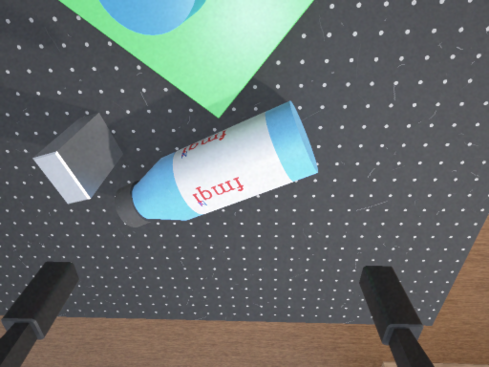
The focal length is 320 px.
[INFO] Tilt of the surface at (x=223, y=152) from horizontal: 50°
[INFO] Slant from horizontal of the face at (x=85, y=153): 90°
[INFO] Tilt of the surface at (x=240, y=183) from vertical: 88°
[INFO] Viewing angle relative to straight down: 35°
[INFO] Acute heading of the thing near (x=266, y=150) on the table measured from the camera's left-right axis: 27°
